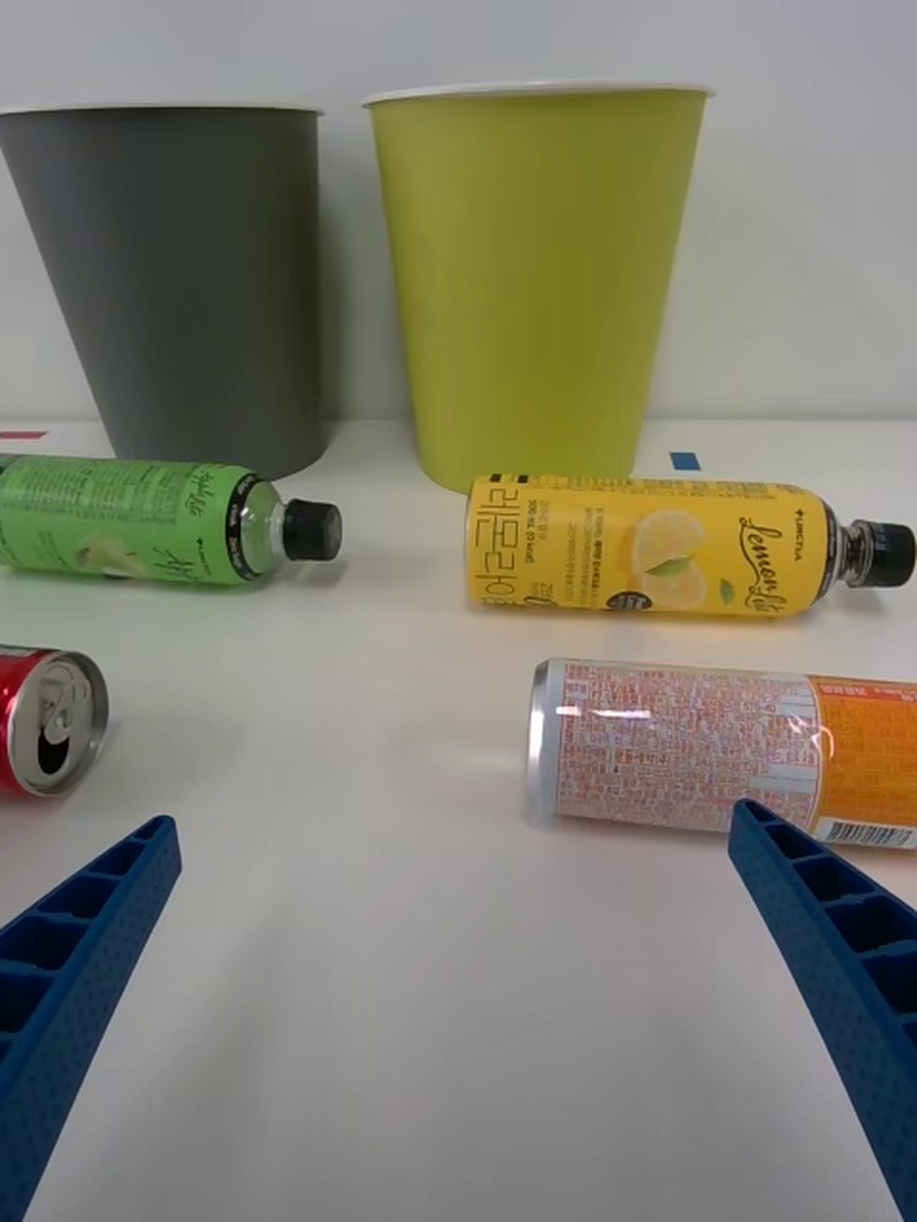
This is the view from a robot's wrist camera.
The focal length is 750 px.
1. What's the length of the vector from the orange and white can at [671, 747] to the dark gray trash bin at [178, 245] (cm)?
40.2 cm
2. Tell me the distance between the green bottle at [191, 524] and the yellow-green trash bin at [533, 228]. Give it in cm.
24.0 cm
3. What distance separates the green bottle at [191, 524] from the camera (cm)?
37.2 cm
